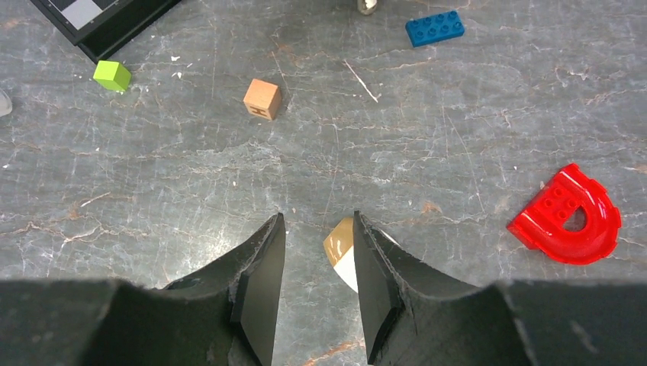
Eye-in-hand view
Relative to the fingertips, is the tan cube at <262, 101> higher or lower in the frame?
In the frame, the tan cube at <262, 101> appears higher than the fingertips.
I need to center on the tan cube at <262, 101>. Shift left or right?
Confirmed: left.
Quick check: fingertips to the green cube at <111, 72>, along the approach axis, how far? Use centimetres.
Looks like 25.5cm.
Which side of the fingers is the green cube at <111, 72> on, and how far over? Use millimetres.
Close to 241mm left.
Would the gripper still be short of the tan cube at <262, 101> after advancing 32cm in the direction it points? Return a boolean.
False
